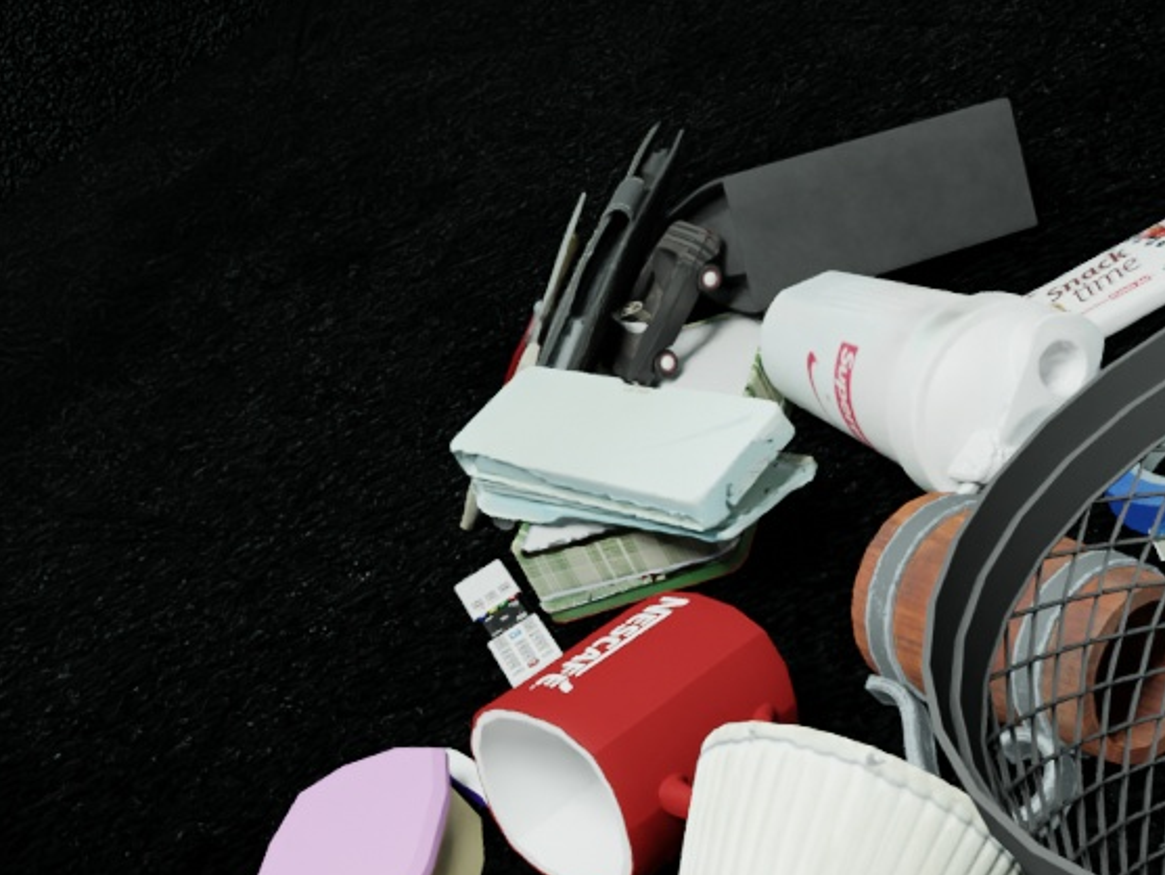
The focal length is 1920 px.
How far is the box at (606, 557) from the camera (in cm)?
99.3
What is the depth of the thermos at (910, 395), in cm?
89.1
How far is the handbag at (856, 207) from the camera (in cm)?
111.2
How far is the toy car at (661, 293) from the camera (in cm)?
101.6
